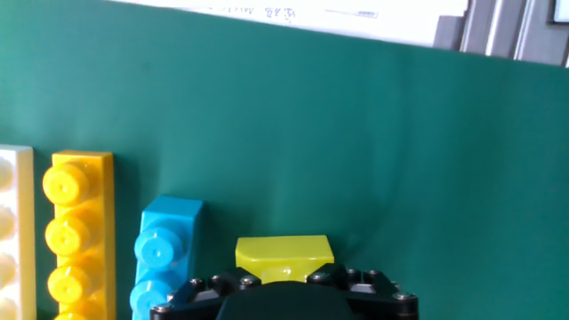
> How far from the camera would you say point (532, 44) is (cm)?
Around 27.7 centimetres
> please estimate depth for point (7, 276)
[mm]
Around 256 millimetres
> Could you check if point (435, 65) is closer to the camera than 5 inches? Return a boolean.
False
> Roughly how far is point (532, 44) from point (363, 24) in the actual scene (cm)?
Around 12.0 centimetres
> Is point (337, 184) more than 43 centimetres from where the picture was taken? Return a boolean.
False
